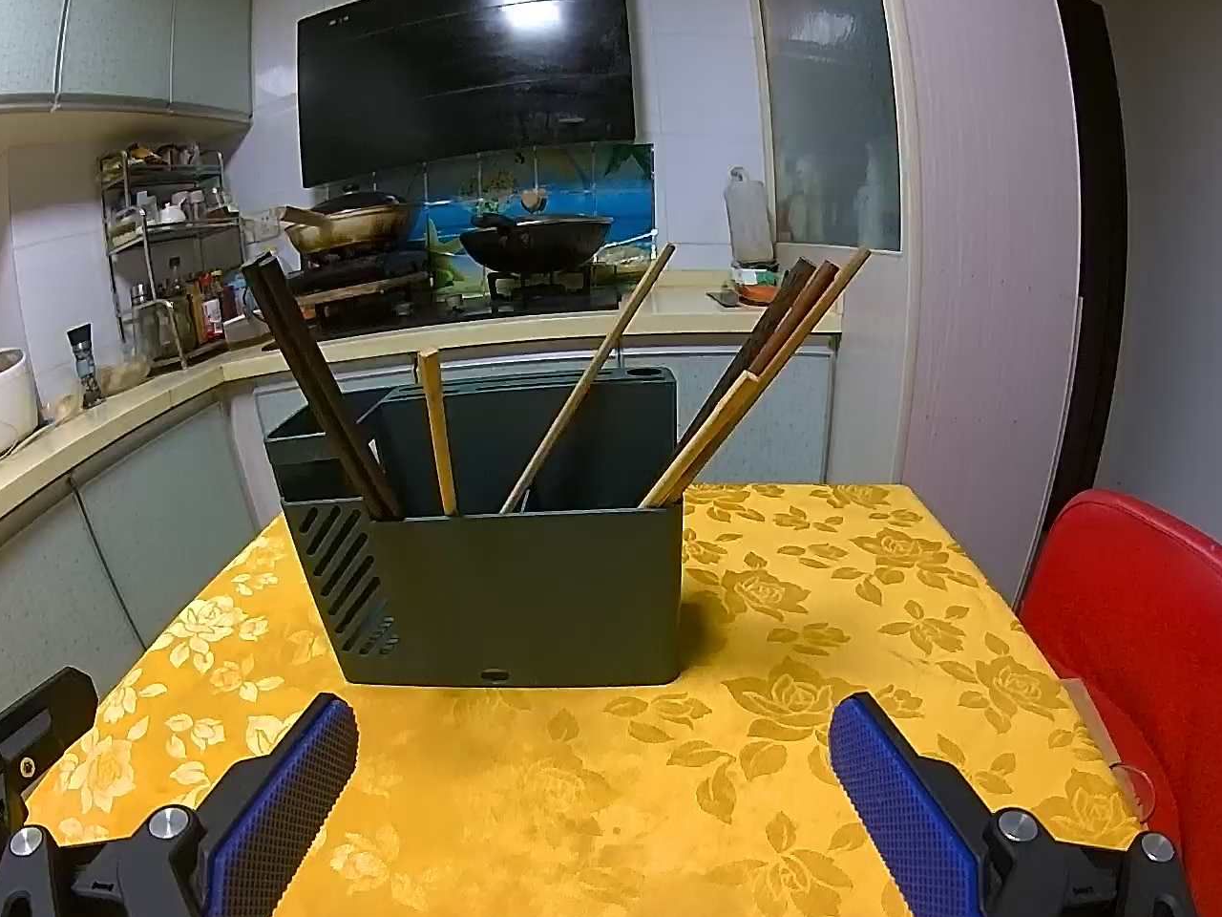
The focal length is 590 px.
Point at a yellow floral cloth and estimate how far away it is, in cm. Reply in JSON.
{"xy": [550, 902], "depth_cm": 21.4}
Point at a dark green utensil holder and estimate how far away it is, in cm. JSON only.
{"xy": [560, 591], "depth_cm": 30.0}
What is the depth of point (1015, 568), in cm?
81.7
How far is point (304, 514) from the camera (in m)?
0.284
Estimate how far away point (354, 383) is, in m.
1.010
